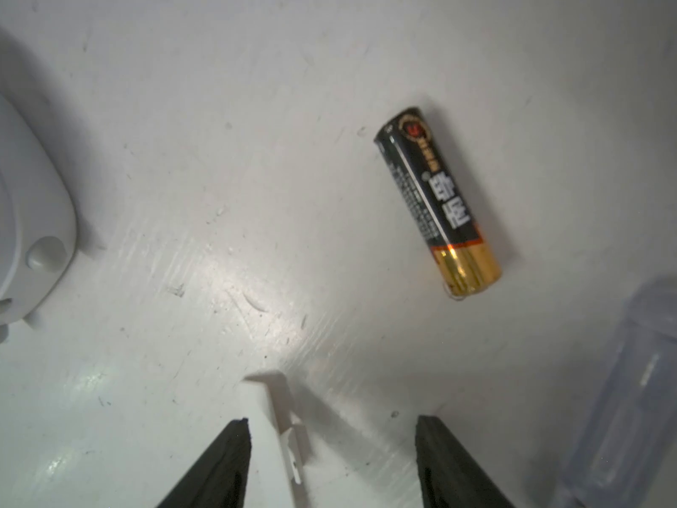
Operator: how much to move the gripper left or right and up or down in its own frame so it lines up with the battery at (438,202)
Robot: Right: 3.2 centimetres and up: 6.6 centimetres.
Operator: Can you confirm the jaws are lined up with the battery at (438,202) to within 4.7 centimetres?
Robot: No.
